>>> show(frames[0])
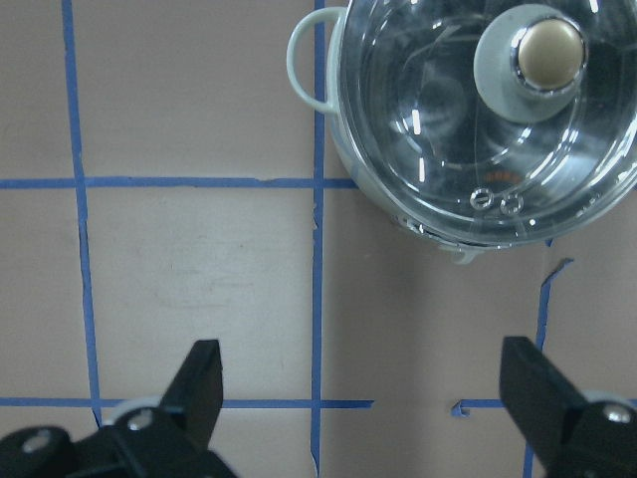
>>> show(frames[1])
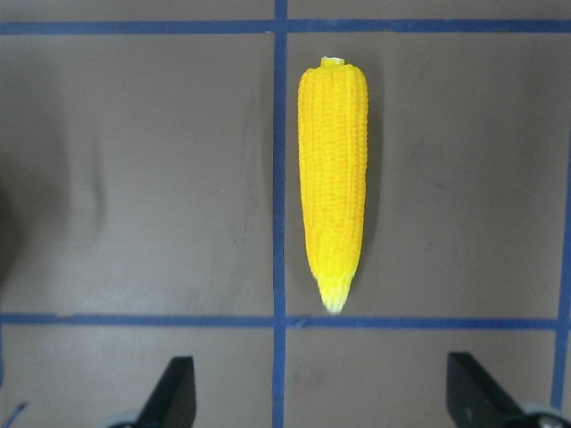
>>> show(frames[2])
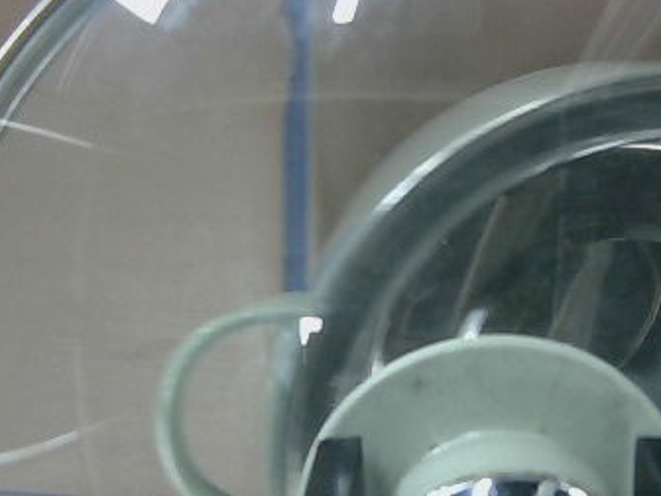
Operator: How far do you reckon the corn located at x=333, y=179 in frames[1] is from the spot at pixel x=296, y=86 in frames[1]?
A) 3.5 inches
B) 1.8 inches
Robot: A)
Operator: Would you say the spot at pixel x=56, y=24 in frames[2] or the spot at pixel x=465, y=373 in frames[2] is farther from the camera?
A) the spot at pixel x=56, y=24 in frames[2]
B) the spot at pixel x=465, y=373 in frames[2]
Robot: A)
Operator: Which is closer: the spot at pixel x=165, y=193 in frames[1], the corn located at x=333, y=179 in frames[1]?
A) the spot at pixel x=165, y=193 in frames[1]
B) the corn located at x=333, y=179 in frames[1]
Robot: B)
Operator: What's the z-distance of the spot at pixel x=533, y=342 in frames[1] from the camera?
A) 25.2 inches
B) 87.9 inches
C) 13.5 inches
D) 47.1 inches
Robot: C)
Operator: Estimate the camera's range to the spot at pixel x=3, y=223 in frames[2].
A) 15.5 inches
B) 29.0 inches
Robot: A)
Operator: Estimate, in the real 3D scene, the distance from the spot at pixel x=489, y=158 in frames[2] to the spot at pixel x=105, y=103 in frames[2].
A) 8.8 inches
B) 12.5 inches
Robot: A)
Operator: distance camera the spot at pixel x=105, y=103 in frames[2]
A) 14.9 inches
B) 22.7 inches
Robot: A)
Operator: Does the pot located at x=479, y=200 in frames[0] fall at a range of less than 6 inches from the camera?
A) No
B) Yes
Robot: A)
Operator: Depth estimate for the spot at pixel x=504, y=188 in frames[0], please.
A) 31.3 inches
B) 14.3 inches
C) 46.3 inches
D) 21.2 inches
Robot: B)
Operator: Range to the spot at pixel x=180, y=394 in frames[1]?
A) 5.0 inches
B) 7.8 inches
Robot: A)
